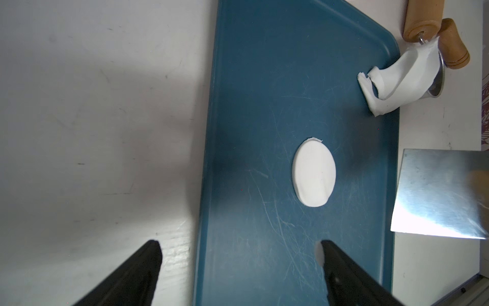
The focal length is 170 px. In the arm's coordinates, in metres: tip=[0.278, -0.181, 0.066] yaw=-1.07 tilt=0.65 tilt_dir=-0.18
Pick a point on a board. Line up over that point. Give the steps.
Board: pixel (252, 79)
Going straight down, the gripper lands at: (215, 217)
Gap right in the image ≈ 0.032 m
Gap up in the image ≈ 0.110 m
Image right, in the arm's axes = (cos(yaw), sin(yaw)) = (cos(-1.07), sin(-1.07)) = (0.480, -0.877)
Image up, in the arm's axes = (-sin(yaw), cos(yaw)) = (0.877, 0.480)
Move = gap right × image right + gap up × image up = 0.032 × (0.480, -0.877) + 0.110 × (0.877, 0.480) = (0.112, 0.025) m
Target = tip + move = (0.278, -0.181) + (0.112, 0.025) = (0.390, -0.156) m
Distance to move = √(0.112² + 0.025²) = 0.115 m
Lined up before moving (within 0.02 m)? 0.115 ≥ 0.02, so no
